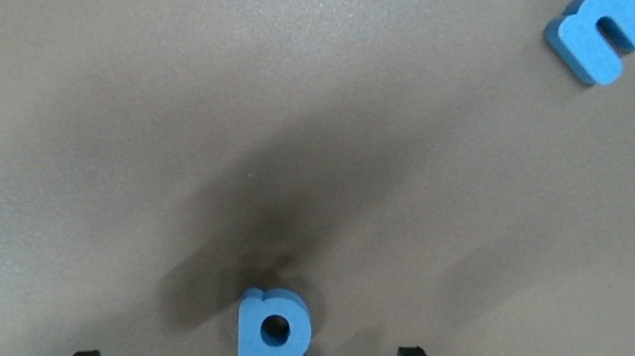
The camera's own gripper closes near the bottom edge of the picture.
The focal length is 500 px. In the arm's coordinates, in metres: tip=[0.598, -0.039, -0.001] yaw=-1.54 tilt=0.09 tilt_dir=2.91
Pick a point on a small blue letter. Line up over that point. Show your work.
Small blue letter: pixel (275, 339)
Going straight down, the gripper lands at: (251, 355)
Error right in the image ≈ 0.008 m
Error up in the image ≈ 0.010 m
Image right, in the arm's axes = (cos(yaw), sin(yaw)) = (cos(-1.54), sin(-1.54)) = (0.031, -1.000)
Image up, in the arm's axes = (-sin(yaw), cos(yaw)) = (1.000, 0.031)
Move = error right * image right + error up * image up = 0.008 * (0.031, -1.000) + 0.010 * (1.000, 0.031) = (0.010, -0.008) m
New position = tip + move = (0.598, -0.039) + (0.010, -0.008) = (0.608, -0.047) m
Distance to move = sqrt(0.010^2 + (-0.008)^2) = 0.013 m
Lined up before moving (within 0.02 m)? 0.013 < 0.02, so yes
